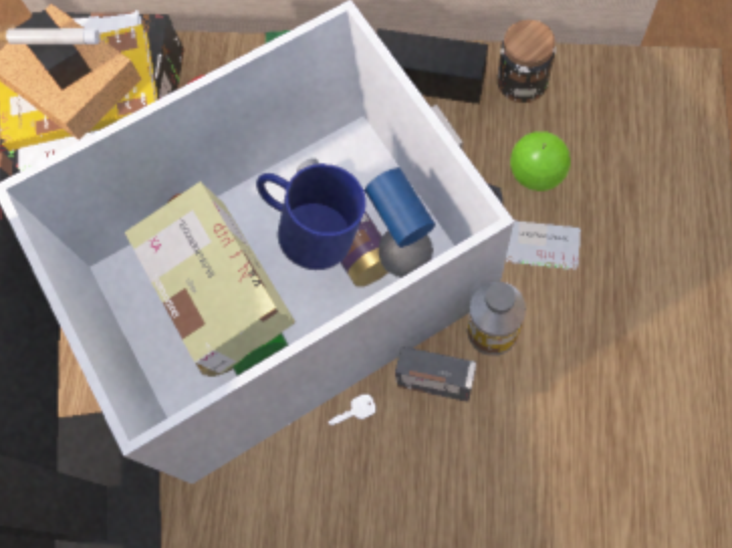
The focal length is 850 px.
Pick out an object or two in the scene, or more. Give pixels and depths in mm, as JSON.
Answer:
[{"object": "block", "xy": [438, 63], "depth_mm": 1032}, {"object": "jar", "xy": [525, 61], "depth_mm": 985}, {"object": "mug", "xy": [317, 208], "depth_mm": 962}]

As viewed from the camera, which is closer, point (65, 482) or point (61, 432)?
point (65, 482)

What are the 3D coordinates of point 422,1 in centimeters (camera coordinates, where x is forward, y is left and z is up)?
(154.1, -10.4, 50.3)

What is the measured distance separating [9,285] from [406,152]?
440mm

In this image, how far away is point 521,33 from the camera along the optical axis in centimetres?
99.6

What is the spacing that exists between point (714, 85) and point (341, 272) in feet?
1.76

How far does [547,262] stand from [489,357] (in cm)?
13.6

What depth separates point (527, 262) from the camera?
998 millimetres

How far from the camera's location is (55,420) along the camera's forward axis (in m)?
0.89

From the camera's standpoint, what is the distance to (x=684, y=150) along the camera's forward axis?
1034 mm

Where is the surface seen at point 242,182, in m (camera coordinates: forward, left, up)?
(1.059, 0.152, 0.114)

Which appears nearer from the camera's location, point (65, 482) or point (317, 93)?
point (65, 482)

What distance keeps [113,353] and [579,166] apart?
585 mm

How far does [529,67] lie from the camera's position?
3.274ft

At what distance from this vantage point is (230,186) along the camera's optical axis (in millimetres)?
1052

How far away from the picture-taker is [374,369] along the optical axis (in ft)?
3.15

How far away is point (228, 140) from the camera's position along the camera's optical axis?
37.94 inches
